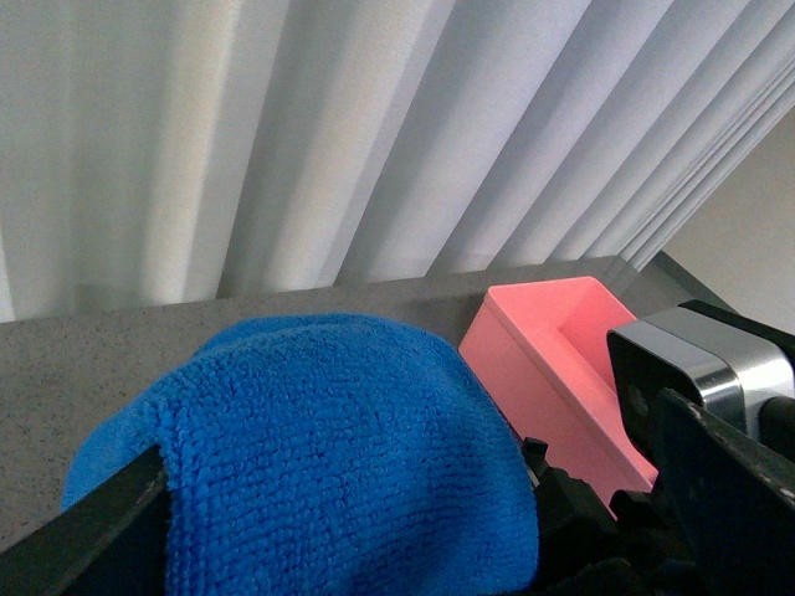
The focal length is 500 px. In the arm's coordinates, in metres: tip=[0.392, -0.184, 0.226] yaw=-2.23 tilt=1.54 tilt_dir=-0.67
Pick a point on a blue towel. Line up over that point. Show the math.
Blue towel: at (340, 458)
Going straight down, the gripper lands at: (427, 435)
Gap right in the picture ≈ -0.017 m
Gap up in the picture ≈ -0.012 m
Picture right, in the arm's axes = (cos(yaw), sin(yaw)) = (cos(-2.23), sin(-2.23)) = (-0.612, -0.790)
Picture up, in the arm's axes = (-sin(yaw), cos(yaw)) = (0.790, -0.612)
Move = gap right × picture right + gap up × picture up = -0.017 × (-0.612, -0.790) + (-0.012) × (0.790, -0.612) = (0.001, 0.021) m
Target = tip + move = (0.392, -0.184) + (0.001, 0.021) = (0.393, -0.163) m
Distance to move = √(0.001² + 0.021²) = 0.021 m
Already lined up (within 0.02 m)? 0.021 ≥ 0.02, so no
